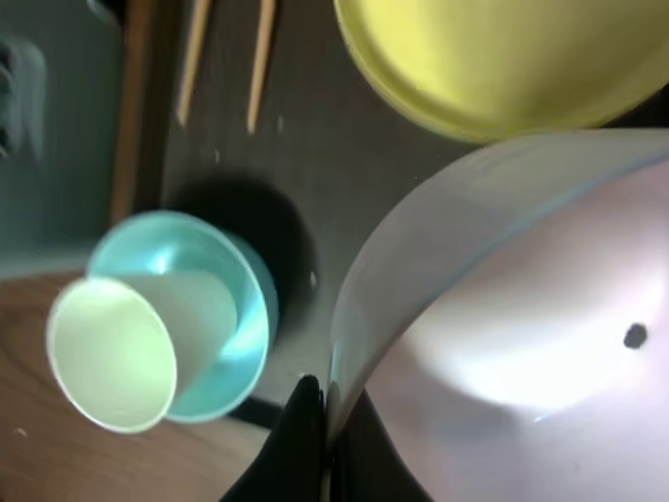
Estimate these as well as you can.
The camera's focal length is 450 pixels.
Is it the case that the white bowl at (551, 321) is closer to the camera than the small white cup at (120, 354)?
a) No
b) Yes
b
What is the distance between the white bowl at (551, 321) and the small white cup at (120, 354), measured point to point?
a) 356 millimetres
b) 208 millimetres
b
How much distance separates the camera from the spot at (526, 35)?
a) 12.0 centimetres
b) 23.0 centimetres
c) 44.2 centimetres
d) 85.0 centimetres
b
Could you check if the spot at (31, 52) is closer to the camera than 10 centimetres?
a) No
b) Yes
a
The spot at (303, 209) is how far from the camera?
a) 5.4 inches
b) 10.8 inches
b
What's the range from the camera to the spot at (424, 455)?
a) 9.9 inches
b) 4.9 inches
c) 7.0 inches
b
